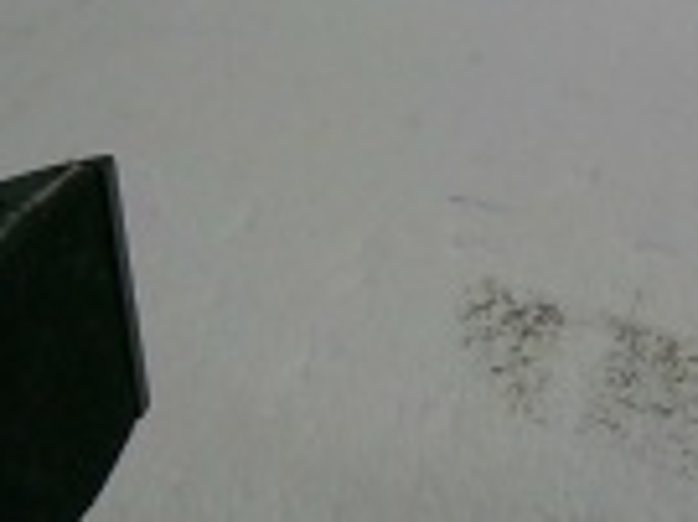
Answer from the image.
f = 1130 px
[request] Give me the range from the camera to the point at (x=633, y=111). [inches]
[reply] 8.5
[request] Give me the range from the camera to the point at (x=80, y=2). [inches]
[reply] 12.4
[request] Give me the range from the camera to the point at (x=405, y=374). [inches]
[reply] 7.6
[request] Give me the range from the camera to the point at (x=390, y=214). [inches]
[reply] 8.7
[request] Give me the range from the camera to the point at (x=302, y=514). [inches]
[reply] 7.2
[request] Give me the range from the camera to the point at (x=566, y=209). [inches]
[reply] 8.1
